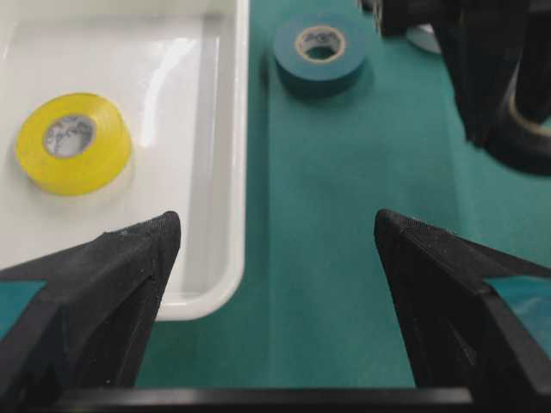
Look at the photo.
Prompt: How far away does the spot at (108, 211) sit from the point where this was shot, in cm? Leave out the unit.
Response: 36.9

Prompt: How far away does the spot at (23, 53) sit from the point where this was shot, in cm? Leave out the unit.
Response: 44.3

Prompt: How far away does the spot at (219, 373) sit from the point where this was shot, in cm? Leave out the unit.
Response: 31.5

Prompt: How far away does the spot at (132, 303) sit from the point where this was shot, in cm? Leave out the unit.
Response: 13.7

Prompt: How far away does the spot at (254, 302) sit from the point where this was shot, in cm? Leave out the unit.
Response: 33.5

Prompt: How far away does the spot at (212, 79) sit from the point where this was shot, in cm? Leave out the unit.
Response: 42.2

